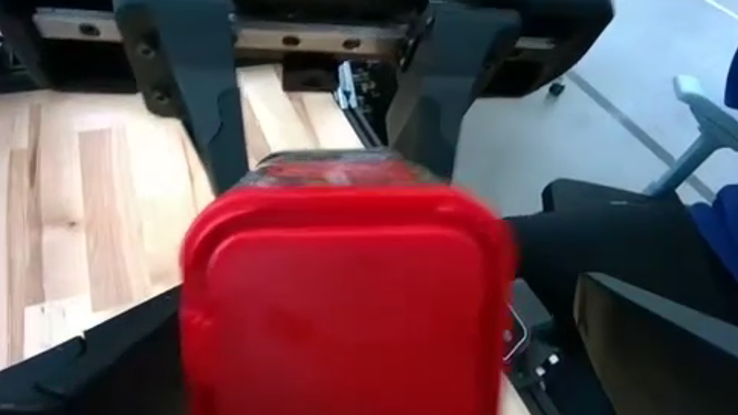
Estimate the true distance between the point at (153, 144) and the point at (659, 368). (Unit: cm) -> 49.5 cm.
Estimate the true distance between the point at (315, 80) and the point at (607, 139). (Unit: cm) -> 217.9 cm.
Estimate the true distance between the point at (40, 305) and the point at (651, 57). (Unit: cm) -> 304.7 cm.
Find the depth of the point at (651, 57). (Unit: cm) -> 267.7 cm.
